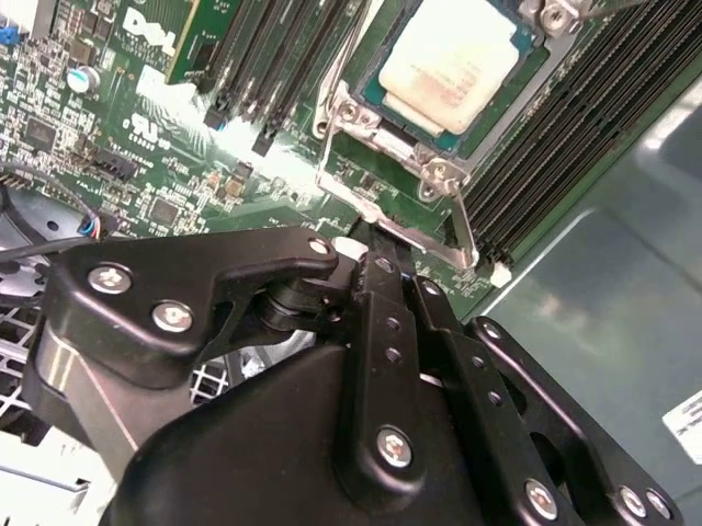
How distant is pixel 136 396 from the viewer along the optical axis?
0.065m

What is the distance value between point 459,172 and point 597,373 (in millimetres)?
97

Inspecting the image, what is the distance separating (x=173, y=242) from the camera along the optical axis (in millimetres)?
86

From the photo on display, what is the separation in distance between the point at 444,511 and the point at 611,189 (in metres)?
0.177

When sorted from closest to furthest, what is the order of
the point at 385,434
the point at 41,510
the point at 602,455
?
the point at 385,434 < the point at 602,455 < the point at 41,510

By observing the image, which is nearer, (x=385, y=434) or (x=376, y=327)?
(x=385, y=434)

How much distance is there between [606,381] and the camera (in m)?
0.153

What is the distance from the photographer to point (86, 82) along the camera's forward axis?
0.546 ft

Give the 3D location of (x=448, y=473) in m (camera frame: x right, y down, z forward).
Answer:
(0.016, 0.035, 0.071)

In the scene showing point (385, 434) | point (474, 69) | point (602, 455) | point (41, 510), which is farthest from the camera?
point (41, 510)

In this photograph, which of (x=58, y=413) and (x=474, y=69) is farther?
(x=474, y=69)

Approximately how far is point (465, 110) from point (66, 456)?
8.66 inches

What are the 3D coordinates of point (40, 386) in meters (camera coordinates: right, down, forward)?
(-0.052, 0.021, 0.072)

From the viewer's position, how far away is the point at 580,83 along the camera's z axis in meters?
0.175

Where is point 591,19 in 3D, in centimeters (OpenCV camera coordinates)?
(9.2, -9.2, 16.3)

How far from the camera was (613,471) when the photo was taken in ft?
0.279

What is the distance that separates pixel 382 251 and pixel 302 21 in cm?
9.4

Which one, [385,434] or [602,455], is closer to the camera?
[385,434]

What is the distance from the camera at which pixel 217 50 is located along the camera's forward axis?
162 millimetres

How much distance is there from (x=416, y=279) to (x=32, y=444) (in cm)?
17.5

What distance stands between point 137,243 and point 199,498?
0.158 ft

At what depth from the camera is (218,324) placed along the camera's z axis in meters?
0.094

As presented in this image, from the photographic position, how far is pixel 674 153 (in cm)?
17.4
